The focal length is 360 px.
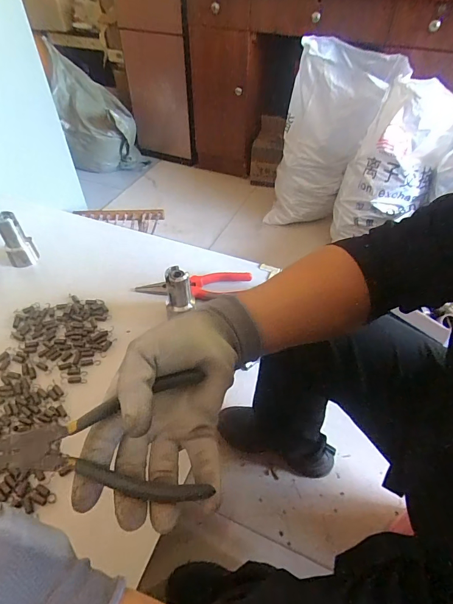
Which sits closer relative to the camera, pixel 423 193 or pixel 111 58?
pixel 423 193

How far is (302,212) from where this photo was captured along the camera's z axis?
134.6 cm

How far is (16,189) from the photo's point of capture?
1.294 meters

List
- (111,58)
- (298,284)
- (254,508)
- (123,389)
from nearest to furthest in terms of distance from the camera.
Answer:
(123,389)
(298,284)
(254,508)
(111,58)

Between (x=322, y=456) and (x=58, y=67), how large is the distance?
2.028 meters

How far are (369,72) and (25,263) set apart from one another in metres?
1.000

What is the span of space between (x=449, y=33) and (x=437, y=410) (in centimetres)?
97.6

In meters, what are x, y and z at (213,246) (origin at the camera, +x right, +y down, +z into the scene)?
(-0.051, -0.215, 1.416)

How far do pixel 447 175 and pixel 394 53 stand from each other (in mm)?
359

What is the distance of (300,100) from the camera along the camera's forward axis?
109.2 centimetres

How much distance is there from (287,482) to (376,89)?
1045mm

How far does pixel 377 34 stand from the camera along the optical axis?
949 millimetres

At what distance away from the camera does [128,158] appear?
177.9cm

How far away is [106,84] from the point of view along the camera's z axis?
1821 millimetres

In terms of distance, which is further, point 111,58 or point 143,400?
point 111,58

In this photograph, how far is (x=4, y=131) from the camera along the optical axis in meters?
1.114

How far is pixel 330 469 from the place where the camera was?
0.808 metres

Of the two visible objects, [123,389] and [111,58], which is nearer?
[123,389]

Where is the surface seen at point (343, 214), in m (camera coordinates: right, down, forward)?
(0.376, -0.281, 1.164)

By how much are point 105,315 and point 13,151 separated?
3.043 feet

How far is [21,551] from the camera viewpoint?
0.228 metres

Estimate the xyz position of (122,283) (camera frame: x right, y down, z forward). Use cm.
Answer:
(-19.1, -3.4, 66.2)

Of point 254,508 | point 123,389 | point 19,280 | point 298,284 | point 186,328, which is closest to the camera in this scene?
point 123,389
